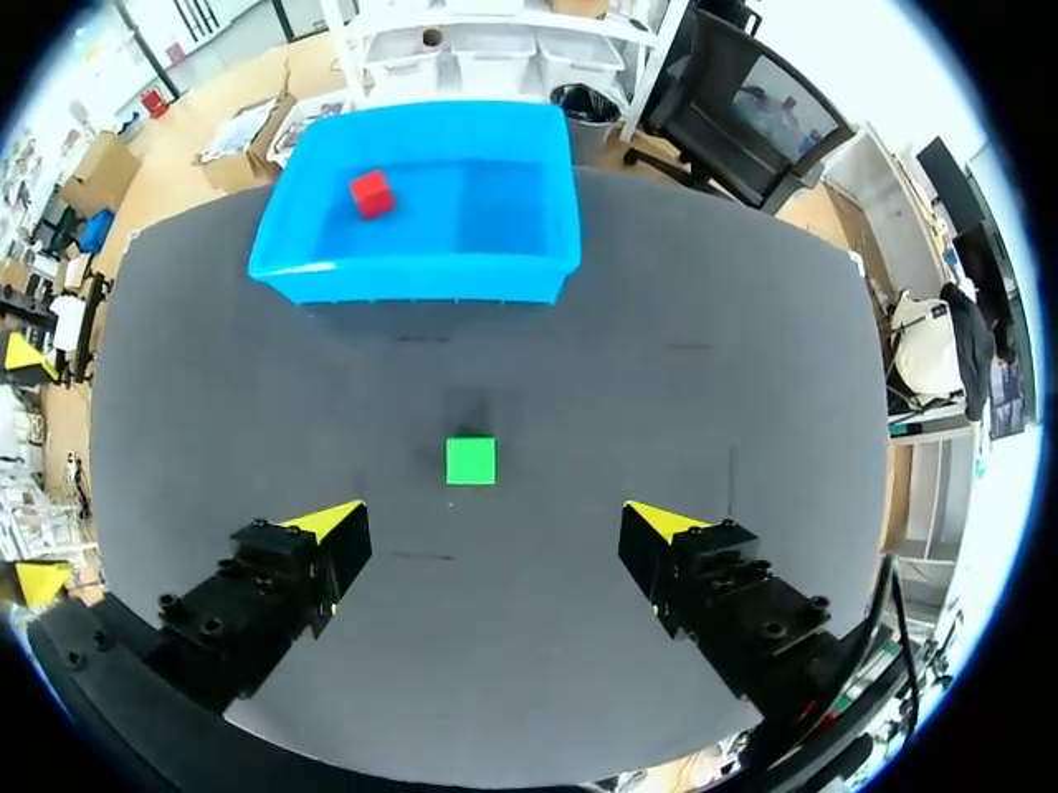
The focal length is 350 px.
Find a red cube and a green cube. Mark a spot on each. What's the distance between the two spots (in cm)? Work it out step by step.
Red cube: at (372, 195), depth ≈ 23.9 cm
Green cube: at (470, 460), depth ≈ 21.1 cm
Gap in the image plane ≈ 21.8 cm
Depth gap = 23.9 - 21.1 = 2.8 cm
Total distance = √(gap in the image plane² + depth gap²) = √(21.8² + 2.8²) = 22.0 cm
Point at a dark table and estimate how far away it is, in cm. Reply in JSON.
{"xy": [746, 382], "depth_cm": 26.0}
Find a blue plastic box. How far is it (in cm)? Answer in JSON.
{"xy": [414, 276], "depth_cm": 21.0}
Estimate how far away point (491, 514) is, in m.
0.233
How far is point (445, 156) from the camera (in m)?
0.273
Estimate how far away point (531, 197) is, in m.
0.273
